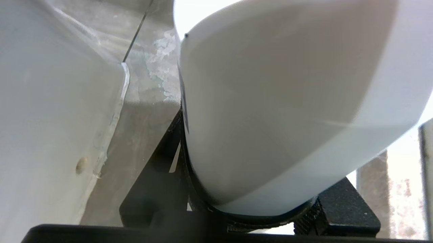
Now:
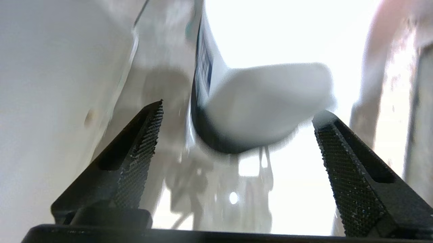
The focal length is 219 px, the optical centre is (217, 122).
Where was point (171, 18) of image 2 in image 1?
[162, 47]
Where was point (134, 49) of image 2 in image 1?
[126, 83]
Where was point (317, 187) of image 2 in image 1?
hidden
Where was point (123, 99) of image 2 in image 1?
[117, 138]
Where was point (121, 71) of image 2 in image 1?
[114, 108]
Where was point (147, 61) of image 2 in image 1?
[141, 95]
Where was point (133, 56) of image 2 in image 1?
[125, 91]
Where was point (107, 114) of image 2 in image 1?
[100, 156]
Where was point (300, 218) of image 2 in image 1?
out of view
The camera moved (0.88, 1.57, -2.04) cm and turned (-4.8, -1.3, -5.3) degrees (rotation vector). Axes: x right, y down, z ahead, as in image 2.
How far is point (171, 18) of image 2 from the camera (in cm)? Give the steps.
Match in image 1: (162, 47)
Lens distortion: small
Without the rotation = (162, 47) rotated by (4.8, 1.3, 5.3) degrees = (174, 22)
Disparity in y = 22 - 18 = 4 px, too small to triangulate
Depth ≈ 30.9 cm
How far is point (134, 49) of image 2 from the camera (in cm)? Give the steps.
Match in image 1: (126, 83)
Lens distortion: small
Without the rotation = (126, 83) rotated by (4.8, 1.3, 5.3) degrees = (135, 56)
Disparity in y = 56 - 49 = 7 px, too small to triangulate
Depth ≈ 29.2 cm
